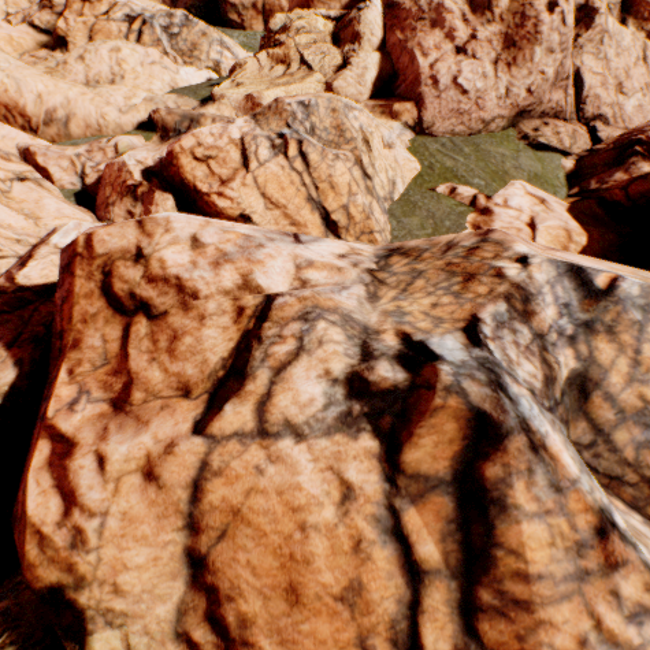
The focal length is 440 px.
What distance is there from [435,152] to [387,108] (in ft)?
7.99

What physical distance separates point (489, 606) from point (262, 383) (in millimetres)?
2947

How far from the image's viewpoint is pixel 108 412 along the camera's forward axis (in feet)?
17.5

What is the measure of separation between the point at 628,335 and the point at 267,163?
26.8 ft

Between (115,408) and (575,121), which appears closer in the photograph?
(115,408)

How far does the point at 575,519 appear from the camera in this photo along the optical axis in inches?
166

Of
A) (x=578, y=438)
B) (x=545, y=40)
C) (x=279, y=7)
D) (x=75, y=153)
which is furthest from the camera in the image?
(x=279, y=7)

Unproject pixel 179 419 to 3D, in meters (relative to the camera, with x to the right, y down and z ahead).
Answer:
(-1.64, 1.04, 4.92)

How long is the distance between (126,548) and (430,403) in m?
3.39

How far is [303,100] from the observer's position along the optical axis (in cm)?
1116

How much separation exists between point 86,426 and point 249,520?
234 centimetres

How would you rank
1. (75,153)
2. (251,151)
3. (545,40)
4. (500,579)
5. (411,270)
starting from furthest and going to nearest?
(545,40)
(75,153)
(251,151)
(411,270)
(500,579)

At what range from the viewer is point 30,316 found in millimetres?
7519

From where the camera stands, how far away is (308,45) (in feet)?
51.9

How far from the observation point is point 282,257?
237 inches

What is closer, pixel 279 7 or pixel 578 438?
pixel 578 438

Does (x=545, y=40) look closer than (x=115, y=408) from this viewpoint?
No

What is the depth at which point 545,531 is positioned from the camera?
164 inches

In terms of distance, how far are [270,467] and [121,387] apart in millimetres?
2346

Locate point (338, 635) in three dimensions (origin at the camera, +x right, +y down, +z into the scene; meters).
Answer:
(0.10, 2.84, 4.33)

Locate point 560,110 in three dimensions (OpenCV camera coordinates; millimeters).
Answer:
(8361, -7730, 15577)

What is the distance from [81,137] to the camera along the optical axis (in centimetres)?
1314

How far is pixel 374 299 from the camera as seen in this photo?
19.0 ft
